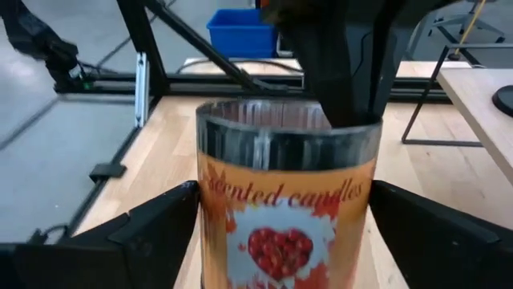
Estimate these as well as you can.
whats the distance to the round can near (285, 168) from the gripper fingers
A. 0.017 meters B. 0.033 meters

B. 0.033 meters

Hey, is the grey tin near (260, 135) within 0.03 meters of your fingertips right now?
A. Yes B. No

B. No

